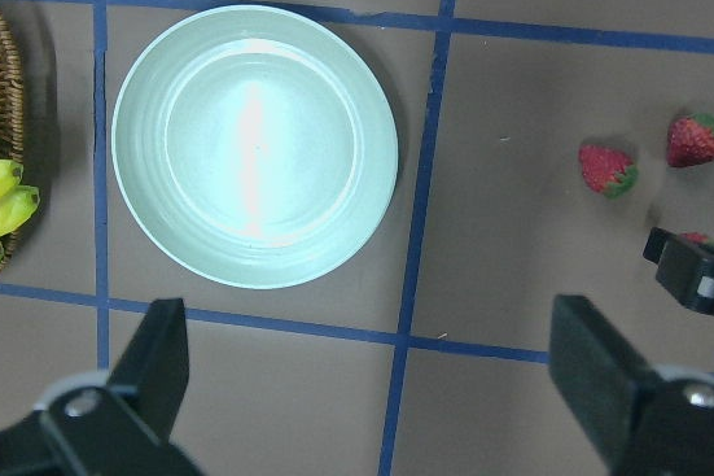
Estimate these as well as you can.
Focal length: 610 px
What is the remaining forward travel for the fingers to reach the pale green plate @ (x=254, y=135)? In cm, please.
27.3 centimeters

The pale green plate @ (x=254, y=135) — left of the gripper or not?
yes

